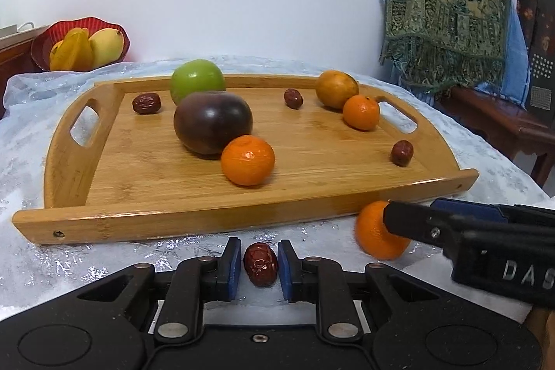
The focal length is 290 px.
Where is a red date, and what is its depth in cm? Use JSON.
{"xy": [260, 264], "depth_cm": 14.3}
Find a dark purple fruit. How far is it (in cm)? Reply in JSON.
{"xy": [212, 122], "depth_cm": 21.0}
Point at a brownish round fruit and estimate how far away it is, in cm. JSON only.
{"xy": [336, 88], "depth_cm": 32.0}
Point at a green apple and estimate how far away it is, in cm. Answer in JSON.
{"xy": [197, 80], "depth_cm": 27.3}
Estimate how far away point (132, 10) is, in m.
0.585
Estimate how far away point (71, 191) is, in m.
0.168
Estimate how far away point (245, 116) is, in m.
0.226
